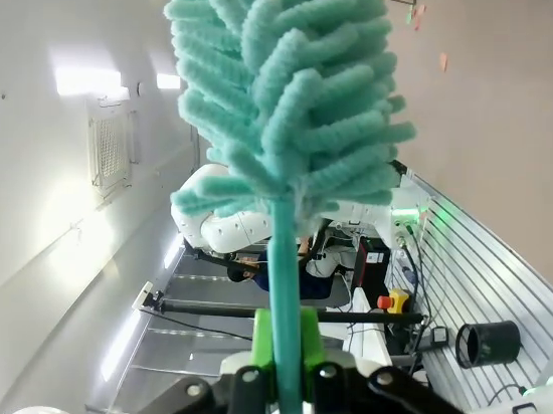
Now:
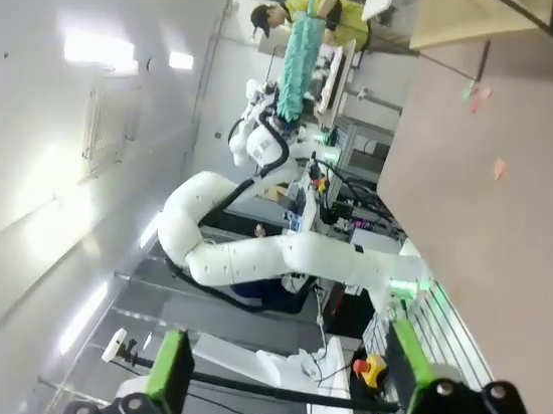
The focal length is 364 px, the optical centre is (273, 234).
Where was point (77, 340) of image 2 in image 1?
[119, 363]
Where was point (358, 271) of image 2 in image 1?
[360, 207]
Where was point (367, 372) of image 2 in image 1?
[392, 306]
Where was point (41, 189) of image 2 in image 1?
[59, 220]
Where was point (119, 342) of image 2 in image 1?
[146, 291]
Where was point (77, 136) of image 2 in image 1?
[84, 165]
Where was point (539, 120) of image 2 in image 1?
[462, 7]
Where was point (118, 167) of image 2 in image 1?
[129, 191]
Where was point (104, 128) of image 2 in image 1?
[108, 155]
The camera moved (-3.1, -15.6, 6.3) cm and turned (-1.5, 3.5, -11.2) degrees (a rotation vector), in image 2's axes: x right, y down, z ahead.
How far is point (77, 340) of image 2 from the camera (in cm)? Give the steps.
Same point in image 1: (119, 363)
Lens distortion: too large to triangulate
Estimated depth ≈ 285.8 cm
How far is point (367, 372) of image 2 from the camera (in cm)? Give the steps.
Same point in image 1: (392, 306)
Lens distortion: too large to triangulate
Estimated depth ≈ 97.0 cm
